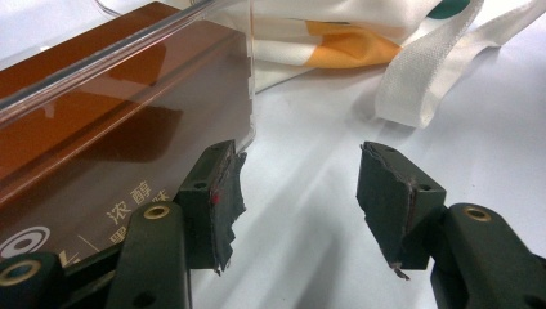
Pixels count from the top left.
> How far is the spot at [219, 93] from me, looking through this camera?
Approx. 10.9 centimeters.
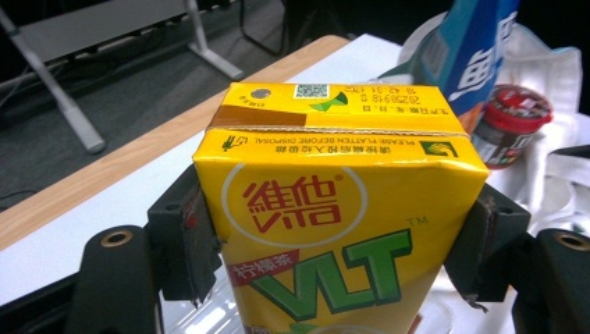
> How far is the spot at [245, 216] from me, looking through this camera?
Approx. 8.1 centimeters.
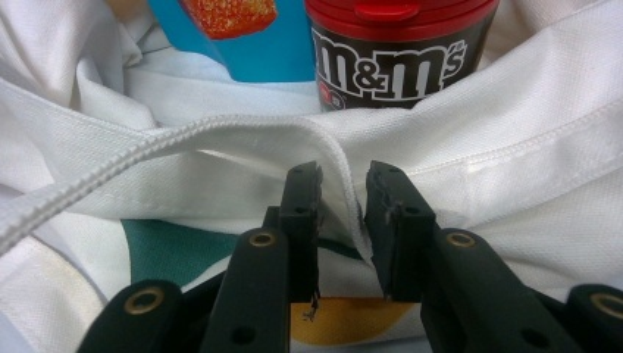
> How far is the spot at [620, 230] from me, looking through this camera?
Approx. 7.8 centimeters.
